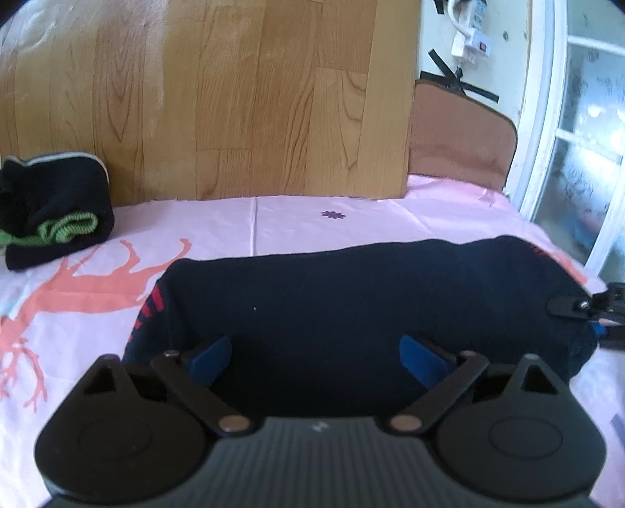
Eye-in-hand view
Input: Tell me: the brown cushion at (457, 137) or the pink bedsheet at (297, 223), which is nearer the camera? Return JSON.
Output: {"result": "pink bedsheet"}
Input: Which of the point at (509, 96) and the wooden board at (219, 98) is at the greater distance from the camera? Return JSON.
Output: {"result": "point at (509, 96)"}
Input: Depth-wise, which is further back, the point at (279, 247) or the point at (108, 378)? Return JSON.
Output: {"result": "point at (279, 247)"}
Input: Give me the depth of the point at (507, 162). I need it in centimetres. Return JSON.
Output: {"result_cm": 60}
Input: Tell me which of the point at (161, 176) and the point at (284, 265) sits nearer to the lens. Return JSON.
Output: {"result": "point at (284, 265)"}
